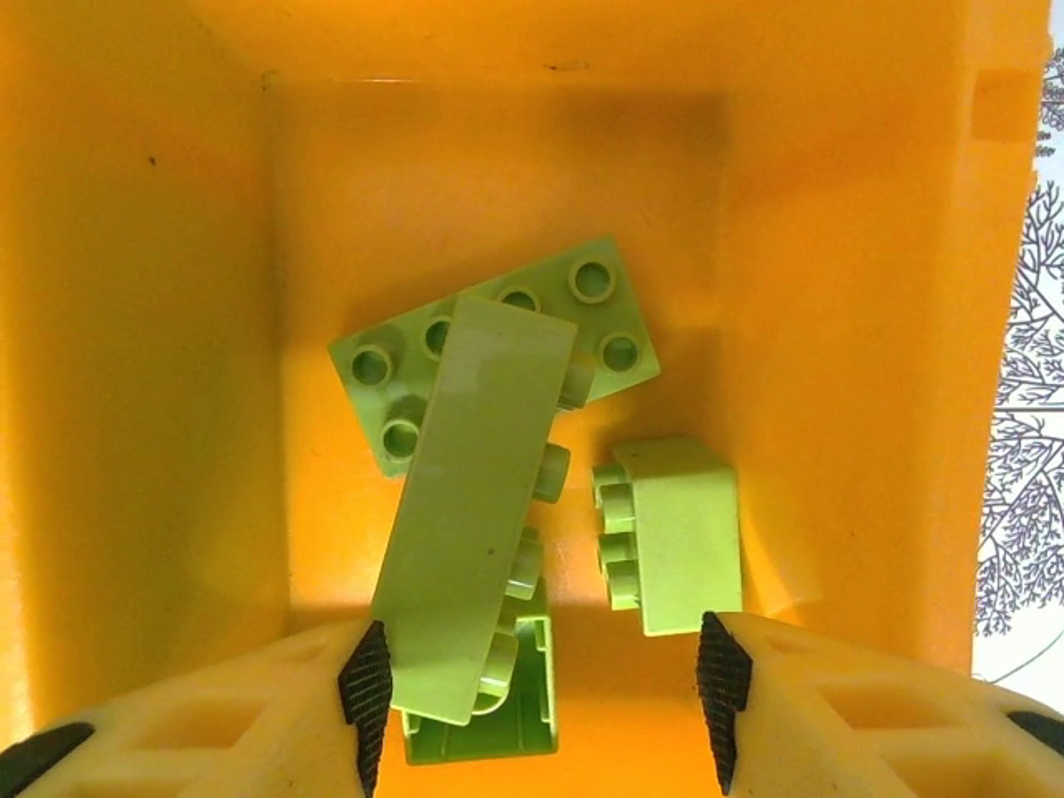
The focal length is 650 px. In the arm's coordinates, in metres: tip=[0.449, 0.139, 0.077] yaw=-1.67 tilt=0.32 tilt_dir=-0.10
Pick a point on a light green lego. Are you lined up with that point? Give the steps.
Light green lego: pixel (667, 502)
Where the gripper would land: (541, 524)
Error right in the picture ~ 0.023 m
Error up in the picture ~ 0.013 m
Picture right, in the arm's axes = (cos(yaw), sin(yaw)) = (cos(-1.67), sin(-1.67)) = (-0.099, -0.995)
Picture up, in the arm's axes = (-sin(yaw), cos(yaw)) = (0.995, -0.099)
Move = error right * picture right + error up * picture up = 0.023 * (-0.099, -0.995) + 0.013 * (0.995, -0.099) = (0.011, -0.024) m
Goal = tip + move = (0.449, 0.139) + (0.011, -0.024) = (0.460, 0.115) m
Length of the move = sqrt(0.011**2 + (-0.024)**2) = 0.026 m
Lined up (within 0.02 m)? 0.026 >= 0.02, so no
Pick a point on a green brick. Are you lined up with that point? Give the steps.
Green brick: pixel (463, 557)
Where the gripper would land: (541, 524)
Error right in the picture ~ -0.013 m
Error up in the picture ~ 0.011 m, ignoring height (the point only appears below the landing spot because of the viewpoint)
Picture right, in the arm's axes = (cos(yaw), sin(yaw)) = (cos(-1.67), sin(-1.67)) = (-0.099, -0.995)
Picture up, in the arm's axes = (-sin(yaw), cos(yaw)) = (0.995, -0.099)
Move = error right * picture right + error up * picture up = -0.013 * (-0.099, -0.995) + 0.011 * (0.995, -0.099) = (0.012, 0.012) m
Goal = tip + move = (0.449, 0.139) + (0.012, 0.012) = (0.461, 0.151) m
Length of the move = sqrt(0.012**2 + 0.012**2) = 0.017 m
Lined up (within 0.02 m)? 0.017 < 0.02, so yes
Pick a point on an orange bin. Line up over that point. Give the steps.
Orange bin: pixel (241, 182)
Where the gripper would land: (541, 524)
Error right in the picture ~ -0.057 m
Error up in the picture ~ 0.075 m
Picture right, in the arm's axes = (cos(yaw), sin(yaw)) = (cos(-1.67), sin(-1.67)) = (-0.099, -0.995)
Picture up, in the arm's axes = (-sin(yaw), cos(yaw)) = (0.995, -0.099)
Move = error right * picture right + error up * picture up = -0.057 * (-0.099, -0.995) + 0.075 * (0.995, -0.099) = (0.080, 0.049) m
Goal = tip + move = (0.449, 0.139) + (0.080, 0.049) = (0.529, 0.188) m
Length of the move = sqrt(0.080**2 + 0.049**2) = 0.094 m
Lined up already (within 0.02 m)? 0.094 >= 0.02, so no
